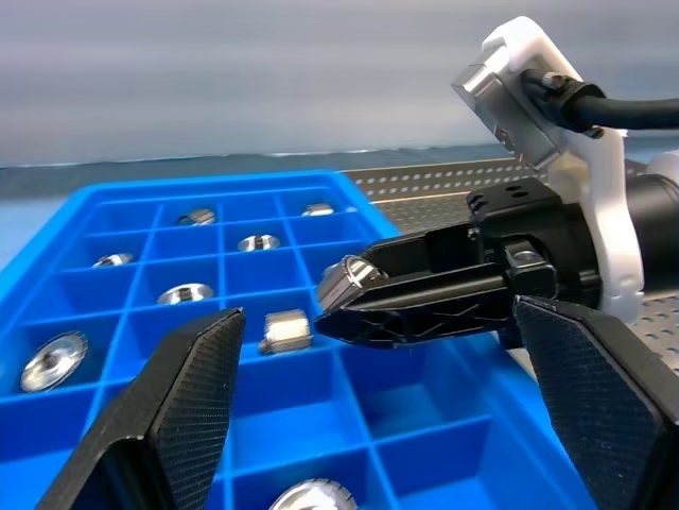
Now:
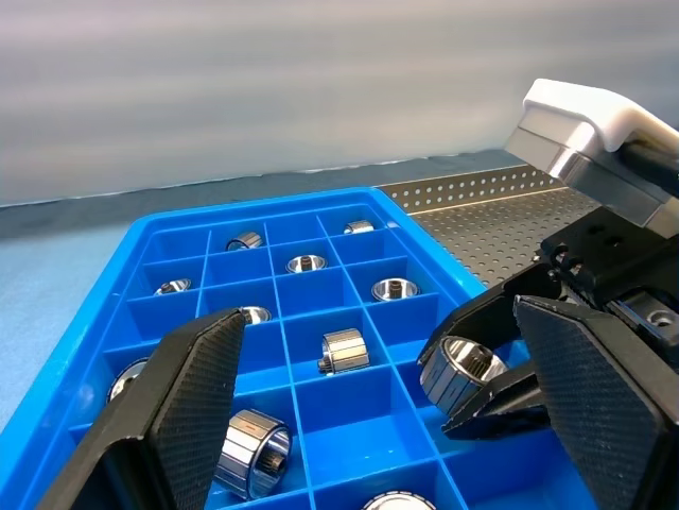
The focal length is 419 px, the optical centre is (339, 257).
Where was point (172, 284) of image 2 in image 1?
[112, 257]
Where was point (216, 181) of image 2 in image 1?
[178, 158]
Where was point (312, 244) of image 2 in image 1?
[267, 224]
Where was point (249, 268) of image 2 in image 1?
[197, 244]
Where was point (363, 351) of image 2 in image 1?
[306, 332]
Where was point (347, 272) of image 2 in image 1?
[300, 253]
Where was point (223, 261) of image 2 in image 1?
[170, 237]
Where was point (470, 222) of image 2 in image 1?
[433, 213]
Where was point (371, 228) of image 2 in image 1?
[331, 212]
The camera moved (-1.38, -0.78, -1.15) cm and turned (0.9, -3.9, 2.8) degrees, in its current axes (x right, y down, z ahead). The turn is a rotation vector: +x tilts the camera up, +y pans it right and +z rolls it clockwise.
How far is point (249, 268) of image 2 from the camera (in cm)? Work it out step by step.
Same point in image 1: (197, 244)
Lens distortion: small
Corrected for the turn = (197, 244) rotated by (-0.9, 3.9, -2.8) degrees = (228, 257)
Disparity in x = 228 - 249 = -21 px
Pixels from centre = 228 - 339 = -111 px
Depth = (focal length * move right - pixels from centre * move ahead) / disparity = (419 * (-1.38) - (-111) * (-1.15)) / (-21) = (-578.22 - 127.65) / (-21) = -705.87 / (-21) = 33.6 cm
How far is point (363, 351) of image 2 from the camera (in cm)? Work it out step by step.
Same point in image 1: (306, 332)
Lens distortion: small
Corrected for the turn = (306, 332) rotated by (-0.9, 3.9, -2.8) degrees = (338, 339)
Disparity in x = 338 - 363 = -25 px
Pixels from centre = 338 - 339 = -1 px
Depth = (focal length * move right - pixels from centre * move ahead) / disparity = (419 * (-1.38) - (-1) * (-1.15)) / (-25) = (-578.22 - 1.15) / (-25) = -579.37 / (-25) = 23.2 cm
